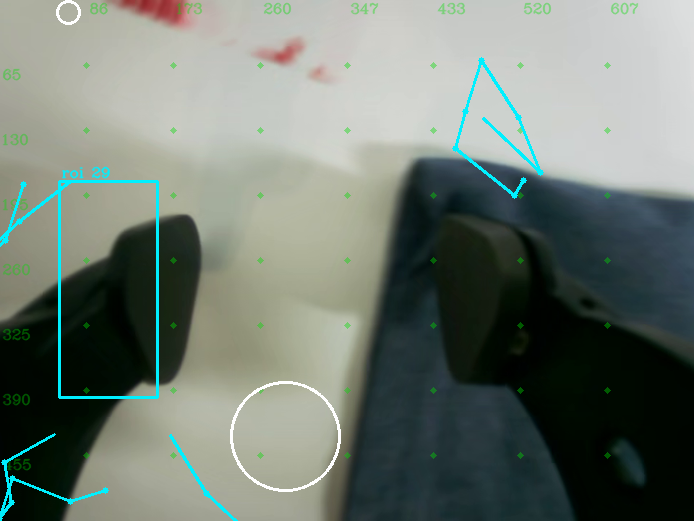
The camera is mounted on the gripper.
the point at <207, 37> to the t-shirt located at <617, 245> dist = 15 centimetres
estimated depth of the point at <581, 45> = 14 centimetres
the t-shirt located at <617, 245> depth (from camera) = 13 centimetres
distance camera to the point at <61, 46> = 12 centimetres
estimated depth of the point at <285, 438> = 13 centimetres
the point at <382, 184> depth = 13 centimetres
